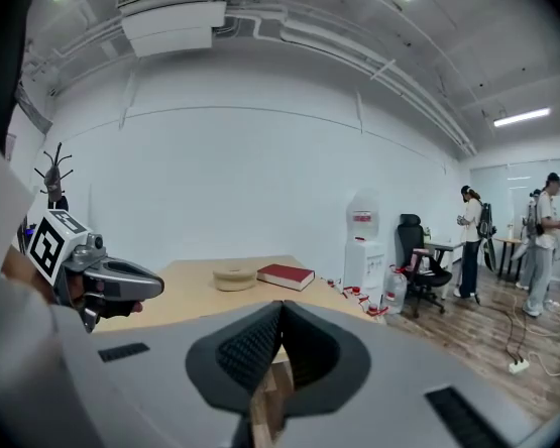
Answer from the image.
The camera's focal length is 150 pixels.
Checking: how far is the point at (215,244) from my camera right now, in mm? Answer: ~1234 mm
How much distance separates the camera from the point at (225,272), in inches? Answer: ~26.4 in
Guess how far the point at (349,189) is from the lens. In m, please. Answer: ~1.527 m
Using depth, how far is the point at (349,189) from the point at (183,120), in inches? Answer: ~70.3 in
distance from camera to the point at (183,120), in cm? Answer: ~111.1 cm
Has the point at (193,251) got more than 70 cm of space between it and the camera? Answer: yes
